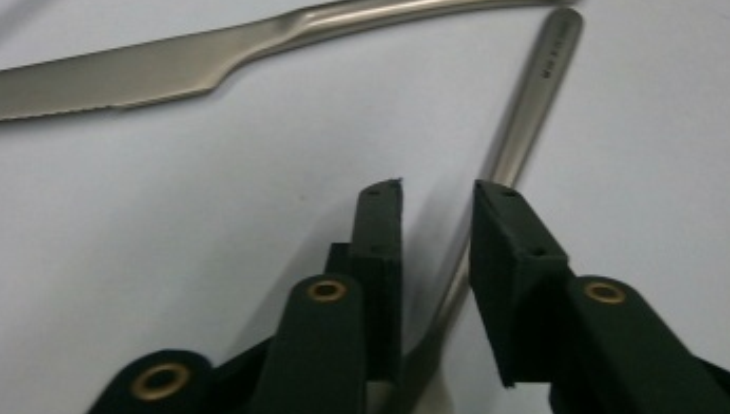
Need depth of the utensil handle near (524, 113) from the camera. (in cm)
I'd estimate 14.0 centimetres.
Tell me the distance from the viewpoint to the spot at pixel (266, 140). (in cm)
Maybe 13.3 centimetres.
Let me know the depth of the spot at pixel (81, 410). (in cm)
It's roughly 10.6 centimetres from the lens.
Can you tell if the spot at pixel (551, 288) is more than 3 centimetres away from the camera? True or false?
true
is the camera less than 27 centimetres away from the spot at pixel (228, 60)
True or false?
true
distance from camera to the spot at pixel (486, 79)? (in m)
It's 0.145 metres away.
